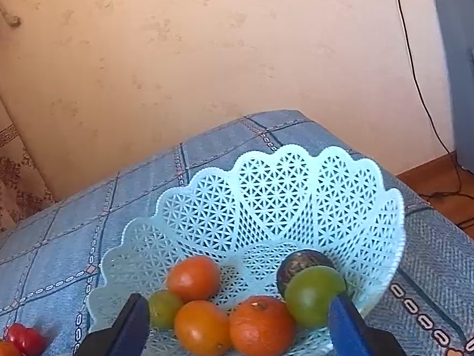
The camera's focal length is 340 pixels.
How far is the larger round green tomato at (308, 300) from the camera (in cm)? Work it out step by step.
True span ≈ 3.4 cm
Edge pixels: (297, 321), (329, 266)
Span in the image = √((329 − 297)² + (321 − 266)²) = 64 px
Distance = focal length × true span / span in the image = 340 × 3.4 / 64 = 18.1 cm
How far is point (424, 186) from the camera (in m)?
1.361
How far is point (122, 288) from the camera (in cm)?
23.8
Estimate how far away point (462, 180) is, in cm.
128.8
